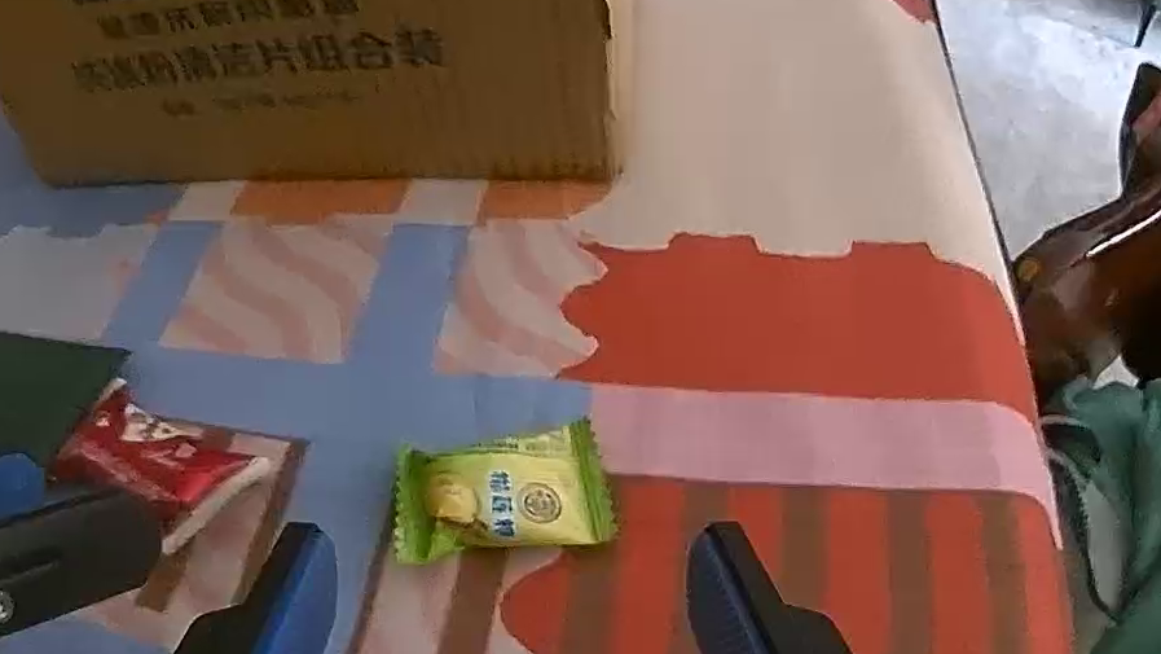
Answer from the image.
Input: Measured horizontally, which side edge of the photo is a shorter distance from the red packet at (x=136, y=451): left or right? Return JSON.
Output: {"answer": "left"}
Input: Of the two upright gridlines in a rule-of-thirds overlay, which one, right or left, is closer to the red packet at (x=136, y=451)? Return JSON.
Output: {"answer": "left"}
